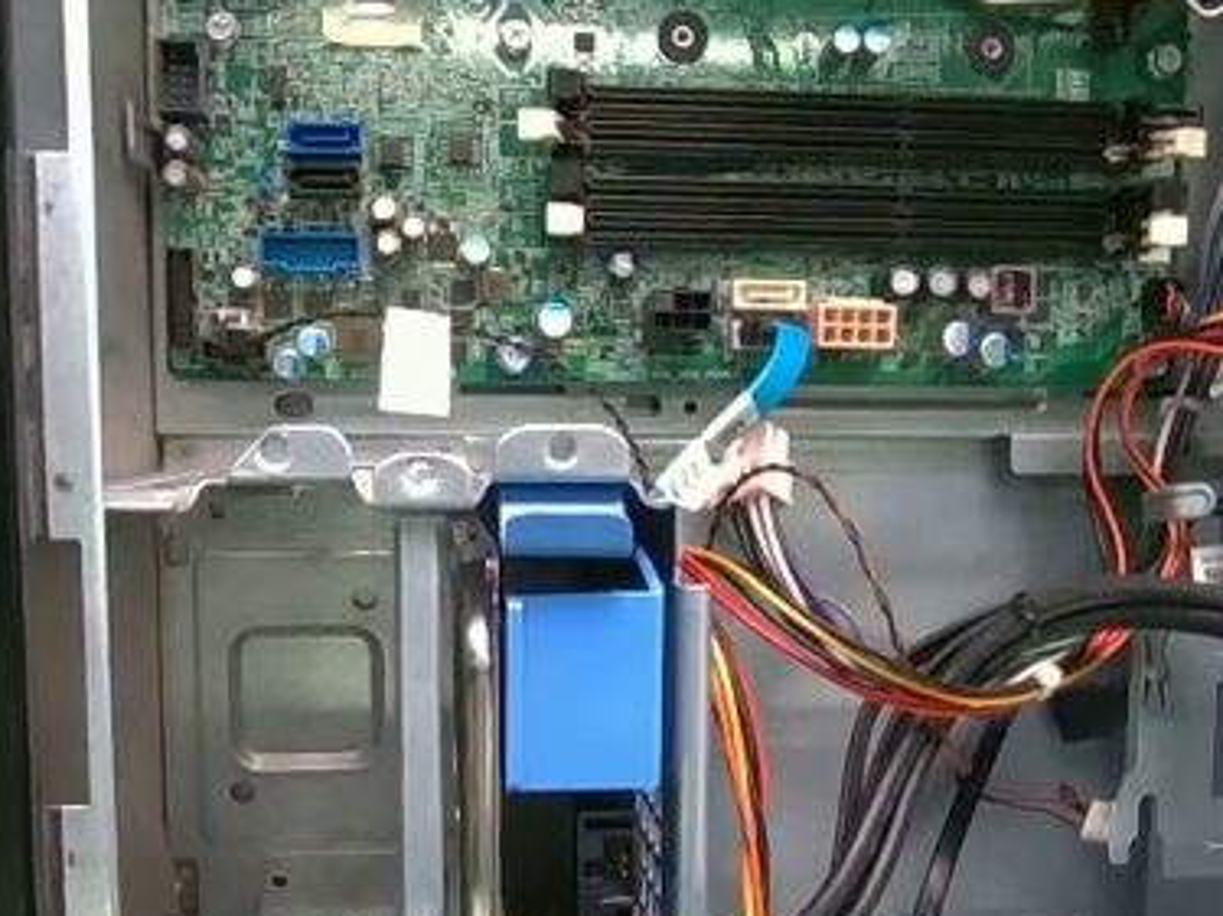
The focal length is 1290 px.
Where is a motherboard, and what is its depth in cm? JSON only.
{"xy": [598, 63], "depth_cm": 30.9}
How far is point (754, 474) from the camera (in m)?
0.307
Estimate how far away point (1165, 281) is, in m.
0.320
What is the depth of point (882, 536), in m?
0.340
